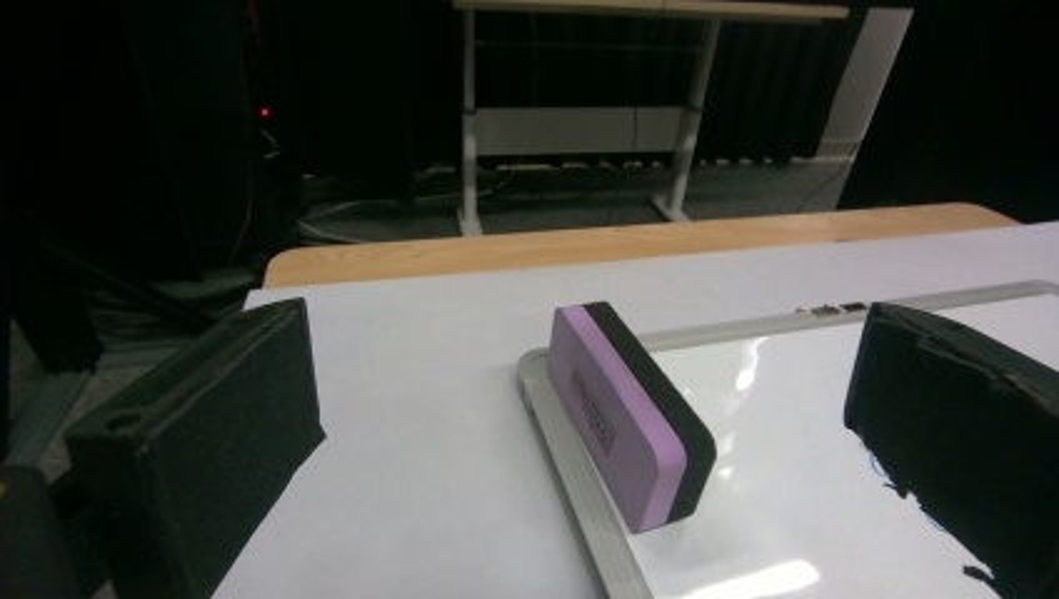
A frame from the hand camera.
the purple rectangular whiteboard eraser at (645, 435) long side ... 4.3 inches
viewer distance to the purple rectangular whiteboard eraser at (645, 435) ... 8.3 inches
